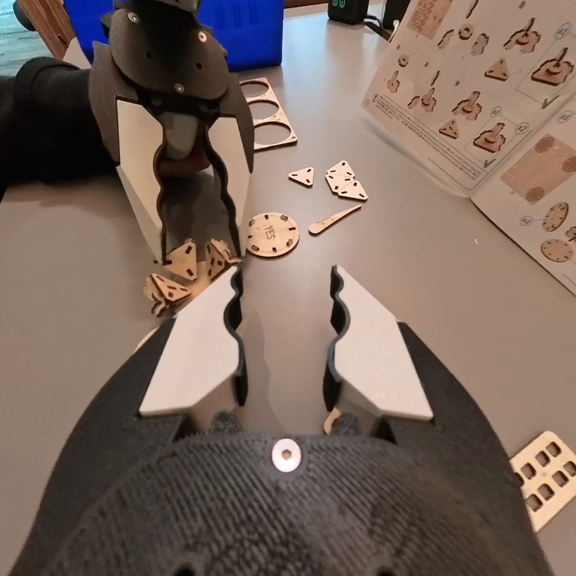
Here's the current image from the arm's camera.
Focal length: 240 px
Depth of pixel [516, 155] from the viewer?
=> 7.9 inches.
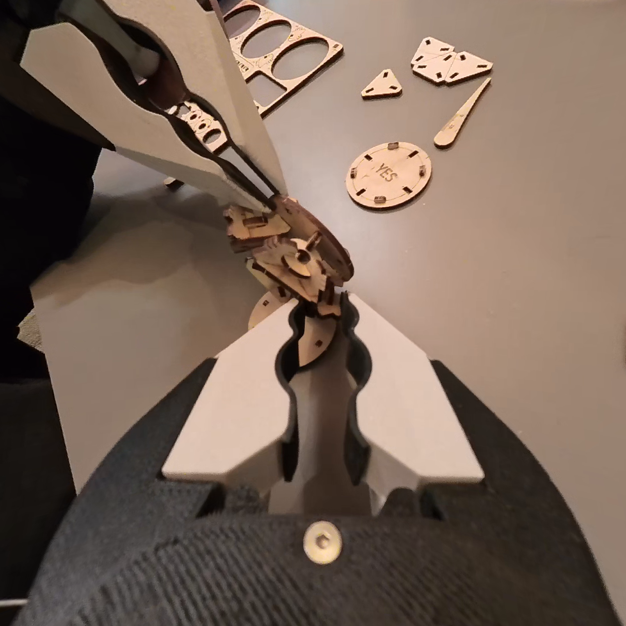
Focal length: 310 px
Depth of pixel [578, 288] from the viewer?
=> 5.5 inches.
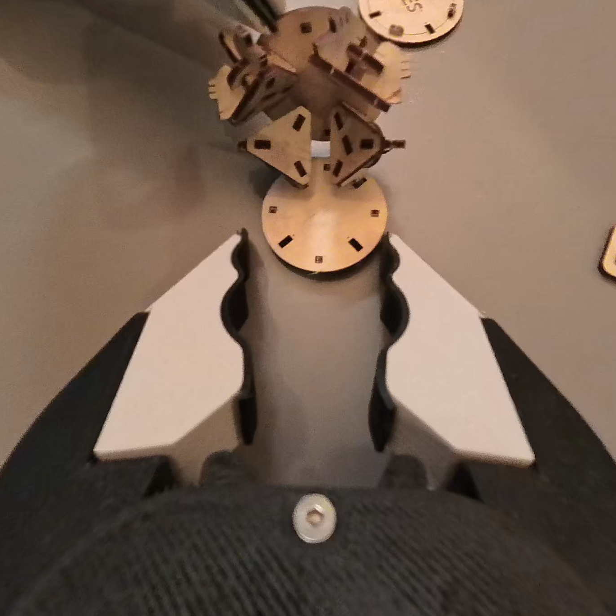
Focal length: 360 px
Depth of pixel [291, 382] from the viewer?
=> 5.8 inches.
